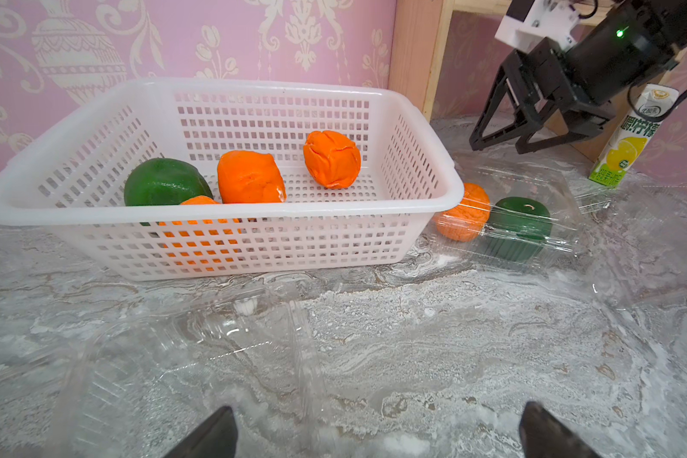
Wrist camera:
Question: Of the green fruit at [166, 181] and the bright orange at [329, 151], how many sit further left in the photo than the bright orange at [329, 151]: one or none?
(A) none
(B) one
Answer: B

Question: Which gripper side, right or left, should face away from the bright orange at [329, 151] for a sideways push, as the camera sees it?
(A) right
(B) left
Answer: A

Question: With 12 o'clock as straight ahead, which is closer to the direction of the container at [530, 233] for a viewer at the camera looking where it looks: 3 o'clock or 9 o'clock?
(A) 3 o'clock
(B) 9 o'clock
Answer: A

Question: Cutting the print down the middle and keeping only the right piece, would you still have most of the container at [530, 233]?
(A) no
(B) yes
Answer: B

